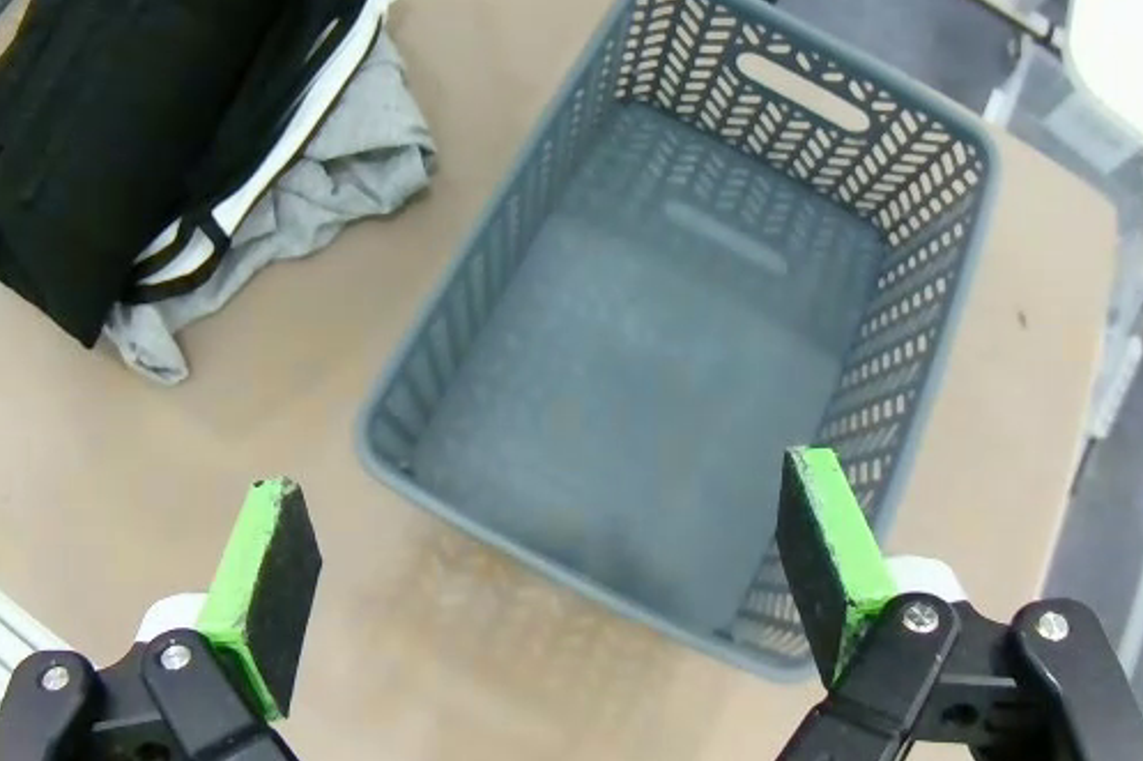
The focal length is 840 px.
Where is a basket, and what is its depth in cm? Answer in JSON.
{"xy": [714, 272], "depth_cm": 49.9}
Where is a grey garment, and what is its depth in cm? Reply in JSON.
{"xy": [366, 159], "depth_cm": 46.6}
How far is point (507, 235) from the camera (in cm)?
42.0
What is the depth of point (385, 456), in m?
0.367
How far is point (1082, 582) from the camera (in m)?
1.359
